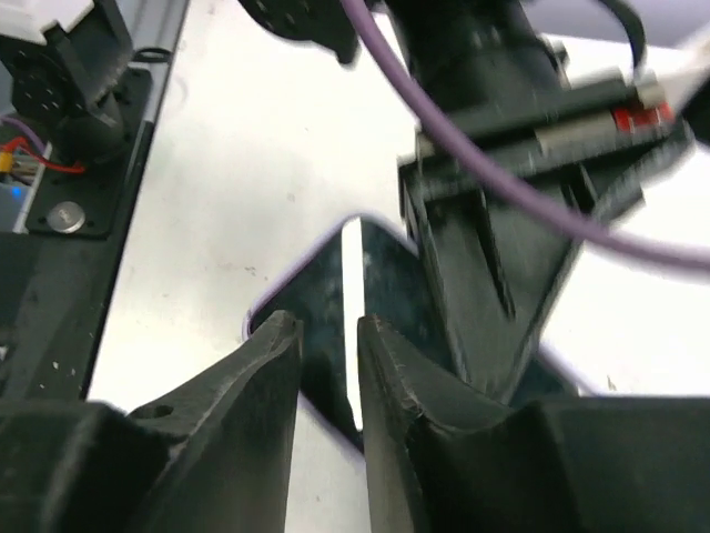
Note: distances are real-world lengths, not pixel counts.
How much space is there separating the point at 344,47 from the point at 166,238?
25.9 centimetres

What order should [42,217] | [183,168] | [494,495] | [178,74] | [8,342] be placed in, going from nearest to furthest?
[494,495], [8,342], [42,217], [183,168], [178,74]

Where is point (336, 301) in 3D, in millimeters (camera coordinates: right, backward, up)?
(-7, -182, -13)

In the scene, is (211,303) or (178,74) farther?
(178,74)

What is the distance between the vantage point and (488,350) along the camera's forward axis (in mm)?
164

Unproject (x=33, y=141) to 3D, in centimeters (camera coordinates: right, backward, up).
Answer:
(-29.2, -42.2, 11.3)

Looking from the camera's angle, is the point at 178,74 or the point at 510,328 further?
the point at 178,74

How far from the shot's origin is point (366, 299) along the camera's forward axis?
18.2 cm

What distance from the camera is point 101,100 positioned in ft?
1.263

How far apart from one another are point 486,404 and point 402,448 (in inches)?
0.78

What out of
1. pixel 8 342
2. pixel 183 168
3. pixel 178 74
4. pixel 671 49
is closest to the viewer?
pixel 8 342

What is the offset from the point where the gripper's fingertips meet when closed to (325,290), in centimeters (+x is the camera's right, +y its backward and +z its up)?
(-0.3, -3.3, 0.9)

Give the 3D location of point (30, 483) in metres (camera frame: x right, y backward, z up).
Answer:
(-0.020, -0.029, -0.014)

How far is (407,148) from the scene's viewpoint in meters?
0.501

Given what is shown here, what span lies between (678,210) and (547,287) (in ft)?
1.460

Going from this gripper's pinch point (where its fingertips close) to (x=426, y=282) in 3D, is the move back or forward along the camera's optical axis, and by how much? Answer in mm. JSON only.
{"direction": "forward", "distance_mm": 28}

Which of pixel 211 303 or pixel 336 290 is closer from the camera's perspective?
pixel 336 290

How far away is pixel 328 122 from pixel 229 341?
253 mm

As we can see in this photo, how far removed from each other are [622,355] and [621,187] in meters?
0.305

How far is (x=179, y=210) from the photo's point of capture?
42.8cm

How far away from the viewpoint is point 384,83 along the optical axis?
0.540m

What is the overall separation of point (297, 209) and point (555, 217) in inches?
12.34

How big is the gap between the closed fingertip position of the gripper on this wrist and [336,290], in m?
0.035

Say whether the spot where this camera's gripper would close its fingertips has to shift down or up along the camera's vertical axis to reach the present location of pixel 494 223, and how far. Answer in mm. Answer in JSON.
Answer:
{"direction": "up", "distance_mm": 33}

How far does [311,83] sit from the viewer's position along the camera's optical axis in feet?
1.721

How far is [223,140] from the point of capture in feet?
1.548

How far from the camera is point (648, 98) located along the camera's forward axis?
169 mm
